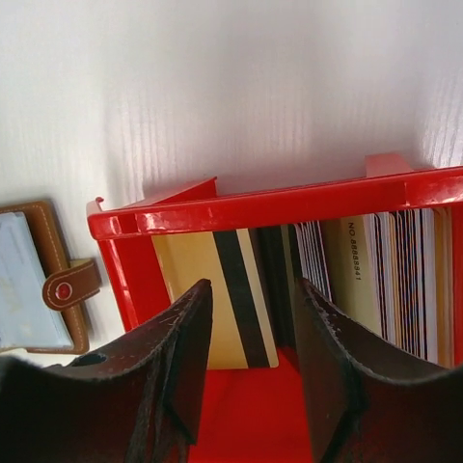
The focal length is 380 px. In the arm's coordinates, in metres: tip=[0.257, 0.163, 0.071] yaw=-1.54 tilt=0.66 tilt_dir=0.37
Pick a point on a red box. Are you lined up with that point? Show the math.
Red box: at (311, 198)
Where the gripper would land if it went straight down: (277, 253)
Error right in the image ≈ 0.023 m
Error up in the image ≈ 0.038 m
Image right, in the arm's axes = (cos(yaw), sin(yaw)) = (cos(-1.54), sin(-1.54)) = (0.031, -1.000)
Image up, in the arm's axes = (-sin(yaw), cos(yaw)) = (1.000, 0.031)
Move = error right × image right + error up × image up = 0.023 × (0.031, -1.000) + 0.038 × (1.000, 0.031) = (0.039, -0.022) m
New position = tip + move = (0.257, 0.163) + (0.039, -0.022) = (0.296, 0.141) m
Length of the move = √(0.039² + (-0.022)²) = 0.045 m
Lined up (within 0.02 m)? 0.045 ≥ 0.02, so no
